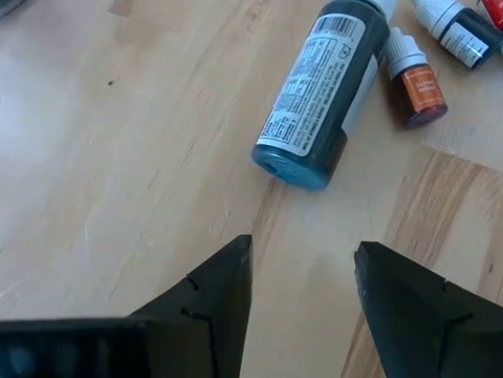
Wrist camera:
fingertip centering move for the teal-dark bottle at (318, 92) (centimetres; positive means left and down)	[-0.7, -4.7]
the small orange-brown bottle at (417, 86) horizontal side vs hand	right
